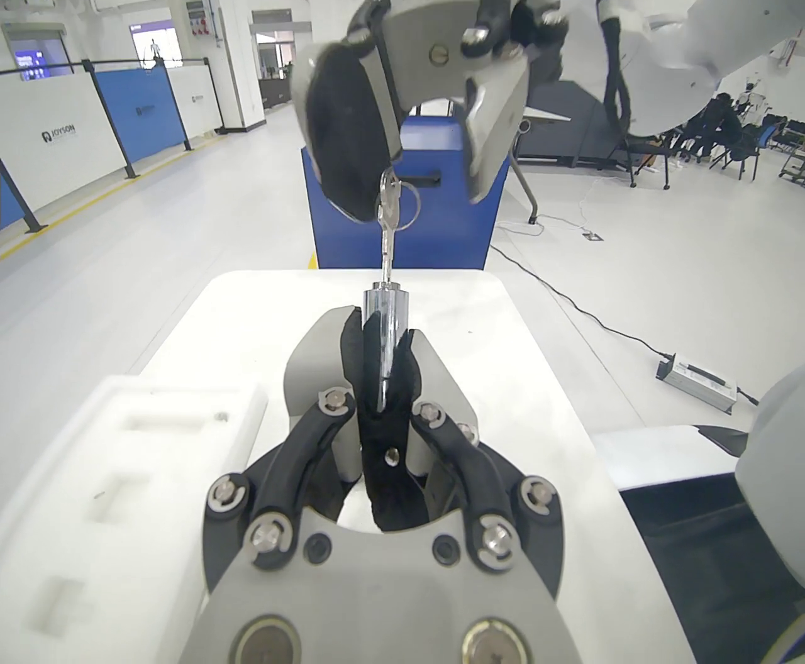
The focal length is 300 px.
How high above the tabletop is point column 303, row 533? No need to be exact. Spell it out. twenty-five centimetres
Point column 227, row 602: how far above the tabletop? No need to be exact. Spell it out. twenty-five centimetres
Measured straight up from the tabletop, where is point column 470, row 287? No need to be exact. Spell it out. zero centimetres
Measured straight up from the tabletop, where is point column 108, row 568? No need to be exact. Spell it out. three centimetres
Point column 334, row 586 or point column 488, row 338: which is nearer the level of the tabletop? point column 488, row 338
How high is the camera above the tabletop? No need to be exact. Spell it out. thirty-two centimetres
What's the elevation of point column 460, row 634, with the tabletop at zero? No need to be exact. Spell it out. twenty-five centimetres
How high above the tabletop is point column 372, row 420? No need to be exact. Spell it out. twenty-three centimetres
